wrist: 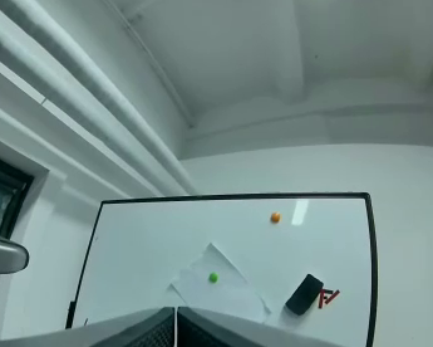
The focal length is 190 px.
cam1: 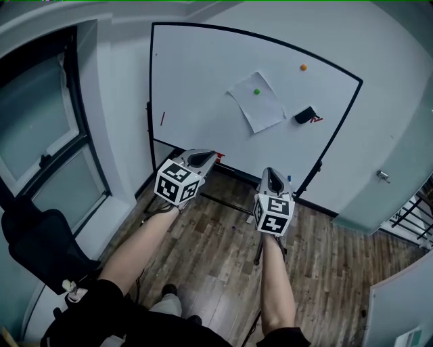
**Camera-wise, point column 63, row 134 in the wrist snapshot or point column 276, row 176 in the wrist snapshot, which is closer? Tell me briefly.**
Closer: point column 63, row 134 in the wrist snapshot

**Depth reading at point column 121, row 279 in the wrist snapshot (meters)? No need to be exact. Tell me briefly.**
It's about 0.6 m away.

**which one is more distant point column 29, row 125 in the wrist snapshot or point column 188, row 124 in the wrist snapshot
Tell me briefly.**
It's point column 188, row 124 in the wrist snapshot.

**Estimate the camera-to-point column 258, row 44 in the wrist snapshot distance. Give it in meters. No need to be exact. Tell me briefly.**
Roughly 1.7 m.

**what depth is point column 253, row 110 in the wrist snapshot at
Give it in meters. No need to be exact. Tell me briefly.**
Somewhere near 2.2 m.

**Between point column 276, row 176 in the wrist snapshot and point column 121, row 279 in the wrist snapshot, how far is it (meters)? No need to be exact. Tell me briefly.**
Roughly 1.3 m in a straight line.

